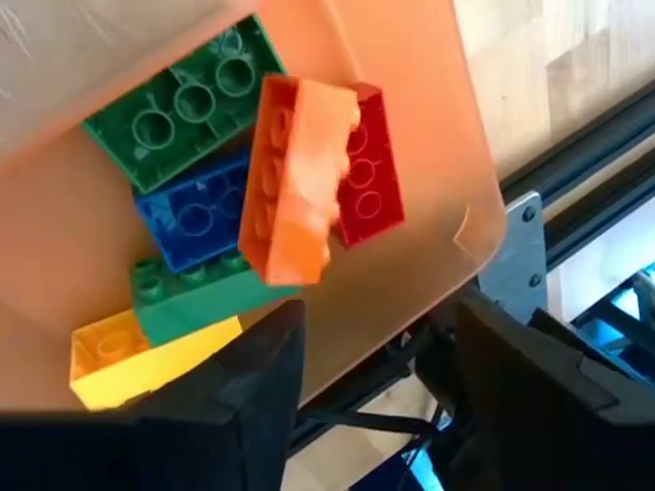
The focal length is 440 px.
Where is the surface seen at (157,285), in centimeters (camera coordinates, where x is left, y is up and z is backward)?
(6.3, -1.5, -16.6)

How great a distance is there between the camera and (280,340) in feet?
0.26

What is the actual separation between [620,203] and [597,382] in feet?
0.91

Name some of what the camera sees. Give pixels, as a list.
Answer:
- orange bin (435, 162)

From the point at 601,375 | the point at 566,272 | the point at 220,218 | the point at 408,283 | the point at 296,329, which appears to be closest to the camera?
the point at 601,375

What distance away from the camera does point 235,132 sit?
0.15 m

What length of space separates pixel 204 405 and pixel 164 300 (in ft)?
0.38

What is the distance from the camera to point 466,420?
19.4 centimetres

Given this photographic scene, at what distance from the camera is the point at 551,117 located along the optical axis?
0.819 ft

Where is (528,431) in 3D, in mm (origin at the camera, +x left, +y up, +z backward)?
(-37, -34, -79)

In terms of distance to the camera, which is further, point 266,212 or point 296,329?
point 266,212

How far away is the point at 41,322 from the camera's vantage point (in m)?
0.18

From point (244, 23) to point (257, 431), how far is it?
125 millimetres

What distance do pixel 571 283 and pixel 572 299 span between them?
0.02 metres

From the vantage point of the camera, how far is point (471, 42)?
20.6 centimetres

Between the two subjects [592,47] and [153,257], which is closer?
[153,257]

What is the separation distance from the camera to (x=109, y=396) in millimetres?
173

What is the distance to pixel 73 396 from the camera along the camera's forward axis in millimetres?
202
